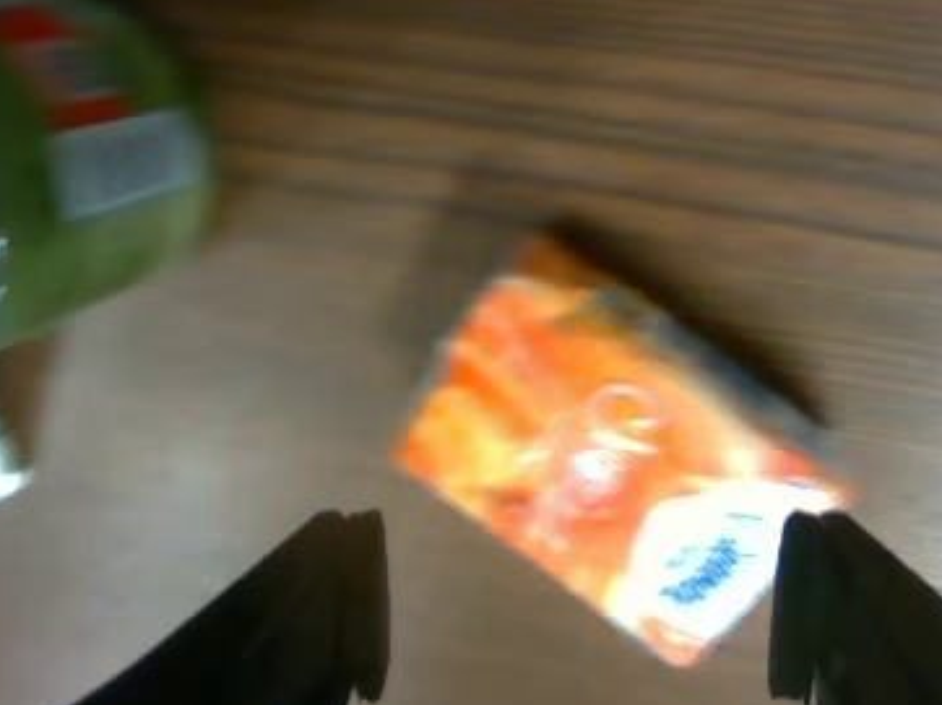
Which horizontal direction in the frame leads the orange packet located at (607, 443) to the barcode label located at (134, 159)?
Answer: left
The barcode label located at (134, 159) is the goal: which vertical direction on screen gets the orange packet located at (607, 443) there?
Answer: up
